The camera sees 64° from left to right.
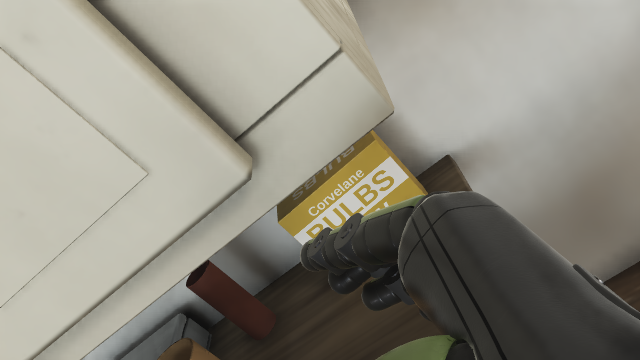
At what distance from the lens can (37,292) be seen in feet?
0.867

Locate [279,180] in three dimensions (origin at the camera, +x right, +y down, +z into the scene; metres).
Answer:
(-0.020, 0.000, 0.260)

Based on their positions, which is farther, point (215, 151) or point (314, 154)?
point (314, 154)

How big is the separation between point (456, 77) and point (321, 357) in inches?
12.95

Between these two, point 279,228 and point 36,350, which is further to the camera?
point 279,228

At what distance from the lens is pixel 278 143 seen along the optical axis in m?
0.250

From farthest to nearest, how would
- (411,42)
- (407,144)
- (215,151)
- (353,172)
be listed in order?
(407,144)
(411,42)
(353,172)
(215,151)

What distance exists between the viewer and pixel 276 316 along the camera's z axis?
2.038 ft

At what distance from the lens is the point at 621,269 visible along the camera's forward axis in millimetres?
698

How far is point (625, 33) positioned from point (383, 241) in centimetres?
52.5

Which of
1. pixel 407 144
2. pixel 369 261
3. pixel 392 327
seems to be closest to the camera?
pixel 369 261

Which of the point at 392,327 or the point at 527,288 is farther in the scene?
the point at 392,327

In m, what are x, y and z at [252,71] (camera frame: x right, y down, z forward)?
(-0.031, -0.049, 0.233)

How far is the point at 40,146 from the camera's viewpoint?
0.225 metres

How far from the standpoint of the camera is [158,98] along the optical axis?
8.59 inches

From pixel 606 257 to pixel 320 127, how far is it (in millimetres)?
598

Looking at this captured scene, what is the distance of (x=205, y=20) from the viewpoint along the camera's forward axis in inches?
8.75

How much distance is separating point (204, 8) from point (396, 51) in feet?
1.185

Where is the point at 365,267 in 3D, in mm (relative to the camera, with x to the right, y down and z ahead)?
(16, 31, 183)

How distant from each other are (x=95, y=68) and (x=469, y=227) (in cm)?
16.7

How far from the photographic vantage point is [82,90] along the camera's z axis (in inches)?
8.46

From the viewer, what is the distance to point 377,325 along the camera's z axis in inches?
18.99

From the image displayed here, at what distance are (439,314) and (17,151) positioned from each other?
201 mm
